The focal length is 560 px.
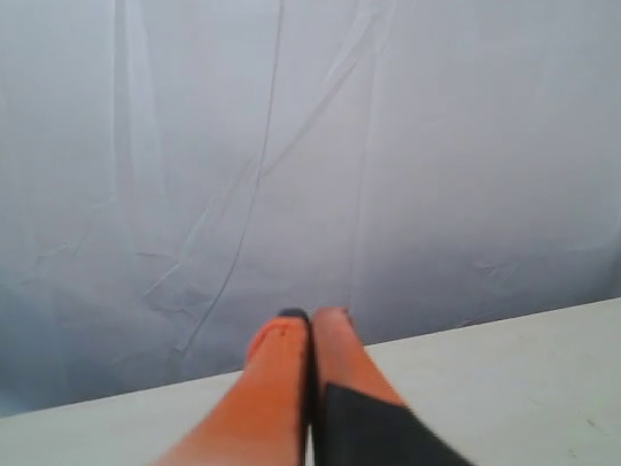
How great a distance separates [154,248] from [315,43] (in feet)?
1.04

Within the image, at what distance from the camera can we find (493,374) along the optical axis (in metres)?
0.70

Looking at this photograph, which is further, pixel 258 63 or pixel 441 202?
pixel 441 202

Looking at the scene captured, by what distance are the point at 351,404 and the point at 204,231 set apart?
650 millimetres

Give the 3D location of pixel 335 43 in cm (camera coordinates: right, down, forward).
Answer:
(3.0, -22.2, 64.9)

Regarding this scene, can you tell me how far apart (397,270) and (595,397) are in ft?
0.97

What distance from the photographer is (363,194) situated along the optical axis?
0.76 meters

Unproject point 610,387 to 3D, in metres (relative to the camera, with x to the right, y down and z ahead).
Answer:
(0.360, 0.184, 0.701)

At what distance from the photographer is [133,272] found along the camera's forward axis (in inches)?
28.04

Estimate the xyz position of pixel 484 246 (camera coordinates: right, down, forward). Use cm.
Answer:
(26.9, 2.0, 88.0)

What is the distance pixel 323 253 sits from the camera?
0.79 metres

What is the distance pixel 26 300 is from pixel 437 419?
1.627 feet

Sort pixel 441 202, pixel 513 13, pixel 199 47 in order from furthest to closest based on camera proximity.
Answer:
pixel 441 202 > pixel 513 13 > pixel 199 47

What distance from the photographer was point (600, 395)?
68.7 cm

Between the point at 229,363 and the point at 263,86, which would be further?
the point at 229,363

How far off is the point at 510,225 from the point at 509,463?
389 mm

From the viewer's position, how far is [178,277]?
0.74 meters

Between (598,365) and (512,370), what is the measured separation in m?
0.12

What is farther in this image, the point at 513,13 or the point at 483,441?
the point at 513,13

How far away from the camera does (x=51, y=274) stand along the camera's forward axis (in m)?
0.68

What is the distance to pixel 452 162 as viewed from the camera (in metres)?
0.79

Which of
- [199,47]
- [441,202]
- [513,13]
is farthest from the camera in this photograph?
[441,202]

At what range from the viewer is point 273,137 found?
68.2cm
